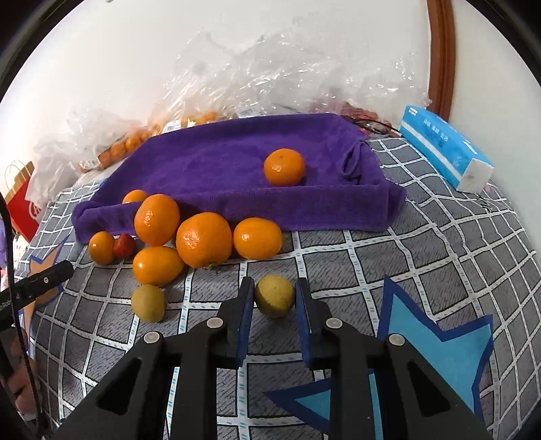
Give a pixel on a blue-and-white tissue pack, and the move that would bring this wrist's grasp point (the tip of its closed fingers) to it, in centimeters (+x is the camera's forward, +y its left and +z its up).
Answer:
[446,154], offset (6.0, -22.3, 13.6)

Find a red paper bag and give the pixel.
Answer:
[23, 210]

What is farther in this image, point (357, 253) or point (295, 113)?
point (295, 113)

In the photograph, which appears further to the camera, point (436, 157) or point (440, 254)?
point (436, 157)

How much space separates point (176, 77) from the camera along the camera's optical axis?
0.299 m

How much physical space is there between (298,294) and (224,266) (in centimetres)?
7.2

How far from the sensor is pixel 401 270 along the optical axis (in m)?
0.132

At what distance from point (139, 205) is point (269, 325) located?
150 millimetres

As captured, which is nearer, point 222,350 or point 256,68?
point 222,350

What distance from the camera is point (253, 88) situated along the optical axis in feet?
0.986

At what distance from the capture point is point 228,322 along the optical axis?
0.080 meters

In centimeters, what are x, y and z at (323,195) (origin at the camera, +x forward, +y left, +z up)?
(15.2, -3.7, 2.6)

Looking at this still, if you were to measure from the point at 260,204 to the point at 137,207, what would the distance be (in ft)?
0.380

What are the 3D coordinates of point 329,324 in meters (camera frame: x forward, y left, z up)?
(0.076, -0.022, -0.037)

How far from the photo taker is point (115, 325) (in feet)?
0.376

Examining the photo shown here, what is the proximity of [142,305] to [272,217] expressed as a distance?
116 mm

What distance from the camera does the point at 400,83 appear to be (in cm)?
28.6

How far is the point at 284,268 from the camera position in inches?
5.84

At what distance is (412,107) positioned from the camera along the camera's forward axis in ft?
0.760
